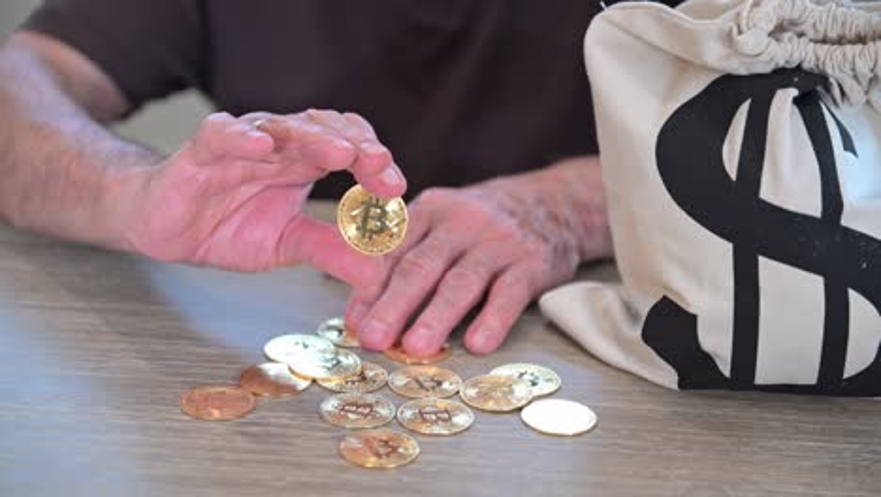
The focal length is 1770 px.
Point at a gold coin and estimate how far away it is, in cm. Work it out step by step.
Pixel: (379, 448)
Edge pixels: (339, 447), (418, 448)
Span in pixels = sqrt((418 - 339)^2 + (448 - 447)^2) = 79 px
True span ≈ 4.0 cm
Depth = focal length * true span / span in pixels = 1770 * 4.0 / 79 = 89.6 cm
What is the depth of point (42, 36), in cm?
133.4
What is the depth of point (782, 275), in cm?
92.6
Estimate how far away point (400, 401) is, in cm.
95.3
